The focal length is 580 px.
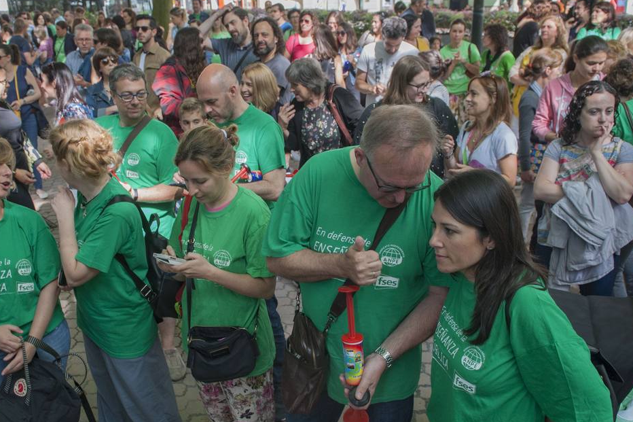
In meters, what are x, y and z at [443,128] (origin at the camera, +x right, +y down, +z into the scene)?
(0.91, -0.60, 4.31)

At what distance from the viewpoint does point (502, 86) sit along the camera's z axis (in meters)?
4.20

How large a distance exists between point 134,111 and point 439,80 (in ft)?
12.8

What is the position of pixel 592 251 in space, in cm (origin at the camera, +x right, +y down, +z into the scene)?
(159, 23, 352)

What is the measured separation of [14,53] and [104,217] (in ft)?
23.9

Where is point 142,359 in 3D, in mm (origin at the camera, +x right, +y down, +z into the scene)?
(-891, 760, 2905)

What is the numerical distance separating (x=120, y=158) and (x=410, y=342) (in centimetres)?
163

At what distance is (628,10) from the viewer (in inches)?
1177

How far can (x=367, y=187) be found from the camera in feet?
7.29

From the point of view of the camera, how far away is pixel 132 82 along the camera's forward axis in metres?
3.61

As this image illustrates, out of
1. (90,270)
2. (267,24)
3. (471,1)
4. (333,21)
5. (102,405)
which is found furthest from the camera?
(471,1)

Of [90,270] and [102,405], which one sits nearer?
[90,270]

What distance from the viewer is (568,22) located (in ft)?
29.9

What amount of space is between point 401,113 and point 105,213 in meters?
1.42

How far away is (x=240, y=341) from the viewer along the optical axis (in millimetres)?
2583

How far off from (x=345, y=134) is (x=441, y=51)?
3893 millimetres

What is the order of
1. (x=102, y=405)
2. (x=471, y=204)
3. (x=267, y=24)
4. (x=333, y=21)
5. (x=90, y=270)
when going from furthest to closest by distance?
(x=333, y=21) → (x=267, y=24) → (x=102, y=405) → (x=90, y=270) → (x=471, y=204)

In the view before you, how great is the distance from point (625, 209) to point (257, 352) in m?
2.38

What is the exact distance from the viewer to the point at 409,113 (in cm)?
206

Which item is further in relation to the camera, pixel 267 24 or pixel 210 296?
pixel 267 24

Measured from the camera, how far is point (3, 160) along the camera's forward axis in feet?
8.66

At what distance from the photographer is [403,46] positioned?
271 inches
